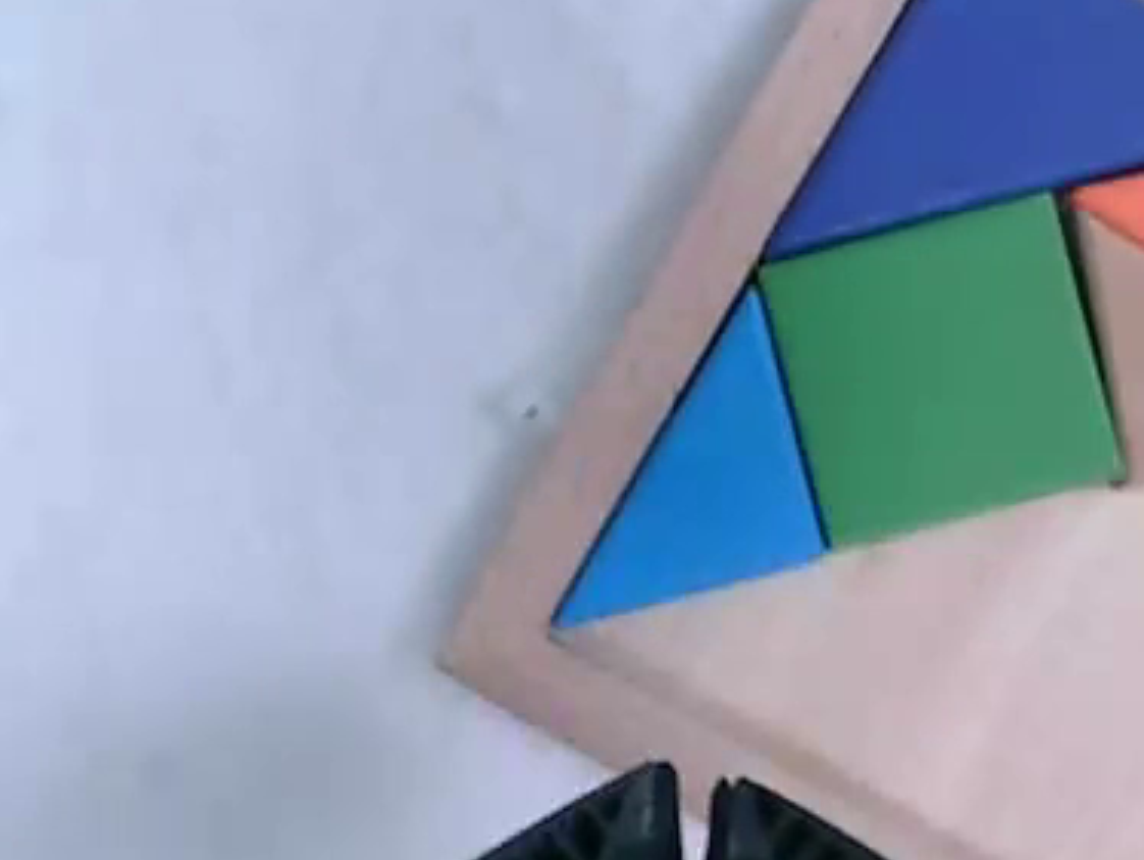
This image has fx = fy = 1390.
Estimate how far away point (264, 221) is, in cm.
18.6
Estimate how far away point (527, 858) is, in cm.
11.3
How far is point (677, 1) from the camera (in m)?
0.18
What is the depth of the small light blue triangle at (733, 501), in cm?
18.2
